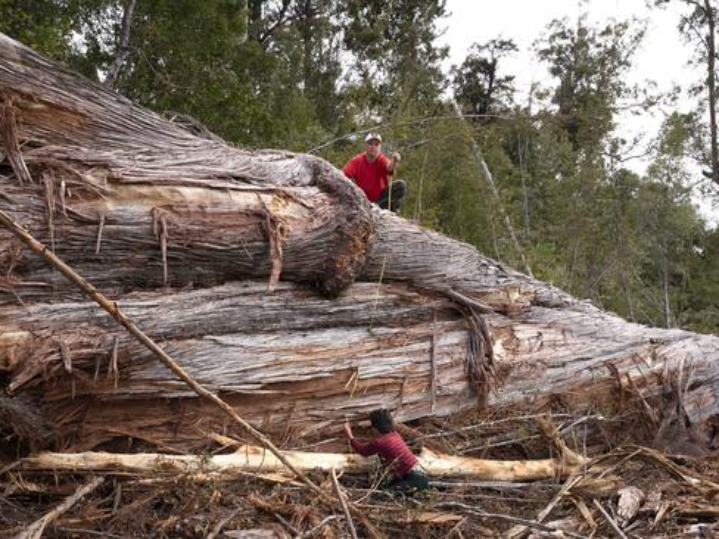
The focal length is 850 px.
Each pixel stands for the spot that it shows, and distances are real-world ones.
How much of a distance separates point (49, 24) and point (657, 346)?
27.2 ft

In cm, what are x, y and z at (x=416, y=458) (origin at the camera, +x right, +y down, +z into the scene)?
(35, 115, 515)

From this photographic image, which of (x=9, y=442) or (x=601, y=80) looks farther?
(x=601, y=80)

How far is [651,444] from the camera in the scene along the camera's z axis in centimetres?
718

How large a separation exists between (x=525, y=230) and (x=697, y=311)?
24.6 feet

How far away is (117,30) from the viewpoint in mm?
12792

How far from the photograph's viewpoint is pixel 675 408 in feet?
24.5

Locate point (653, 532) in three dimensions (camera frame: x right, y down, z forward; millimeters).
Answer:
(1802, 1613, 5128)

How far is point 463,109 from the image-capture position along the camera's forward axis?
19969 mm

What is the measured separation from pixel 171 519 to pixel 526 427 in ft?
10.4

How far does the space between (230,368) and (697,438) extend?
4549 mm

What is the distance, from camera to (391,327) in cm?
644

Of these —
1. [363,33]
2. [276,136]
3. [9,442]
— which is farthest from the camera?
[363,33]

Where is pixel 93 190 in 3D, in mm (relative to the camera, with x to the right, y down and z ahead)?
(-1622, -482, 5270)

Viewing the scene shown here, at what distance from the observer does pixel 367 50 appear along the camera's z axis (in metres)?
19.4

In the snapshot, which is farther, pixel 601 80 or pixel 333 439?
pixel 601 80

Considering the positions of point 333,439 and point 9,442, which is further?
point 333,439

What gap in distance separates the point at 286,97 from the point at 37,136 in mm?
12878

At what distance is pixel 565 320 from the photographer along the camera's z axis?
749cm

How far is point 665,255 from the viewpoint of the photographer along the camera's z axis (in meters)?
21.2

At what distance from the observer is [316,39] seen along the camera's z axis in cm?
2015

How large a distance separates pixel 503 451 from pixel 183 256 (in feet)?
9.08

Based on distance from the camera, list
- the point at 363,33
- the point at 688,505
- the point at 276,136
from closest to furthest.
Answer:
the point at 688,505
the point at 276,136
the point at 363,33
